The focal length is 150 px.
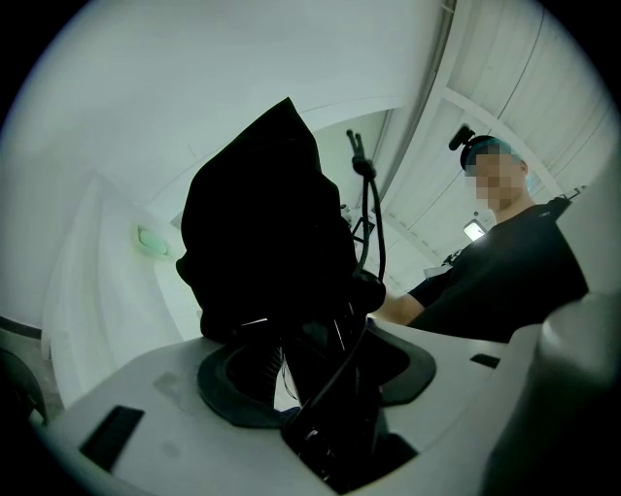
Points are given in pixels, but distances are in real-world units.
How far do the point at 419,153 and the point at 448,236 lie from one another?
1262 mm

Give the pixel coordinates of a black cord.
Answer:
(378, 219)

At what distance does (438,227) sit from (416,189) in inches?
26.65

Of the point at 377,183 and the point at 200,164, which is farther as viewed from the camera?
the point at 377,183

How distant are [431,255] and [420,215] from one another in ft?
2.54

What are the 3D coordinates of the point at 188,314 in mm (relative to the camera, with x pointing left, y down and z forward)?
(439, 241, 412)

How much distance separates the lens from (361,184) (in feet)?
5.68

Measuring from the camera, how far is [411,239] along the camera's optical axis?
2.16m

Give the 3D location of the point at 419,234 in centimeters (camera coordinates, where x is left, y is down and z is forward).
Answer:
(-174.7, -21.8, 203.6)

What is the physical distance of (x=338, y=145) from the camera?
2.967 ft

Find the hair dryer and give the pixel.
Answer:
(329, 413)

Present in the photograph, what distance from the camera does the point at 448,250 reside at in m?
1.80

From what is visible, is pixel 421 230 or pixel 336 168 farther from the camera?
pixel 421 230

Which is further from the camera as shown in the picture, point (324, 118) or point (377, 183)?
point (377, 183)

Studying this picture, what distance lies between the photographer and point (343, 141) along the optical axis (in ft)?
2.97

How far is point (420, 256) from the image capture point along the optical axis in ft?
7.35

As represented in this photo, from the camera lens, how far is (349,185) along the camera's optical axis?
1505 mm

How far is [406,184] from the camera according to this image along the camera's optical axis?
1.64 m

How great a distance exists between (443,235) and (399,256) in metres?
0.98
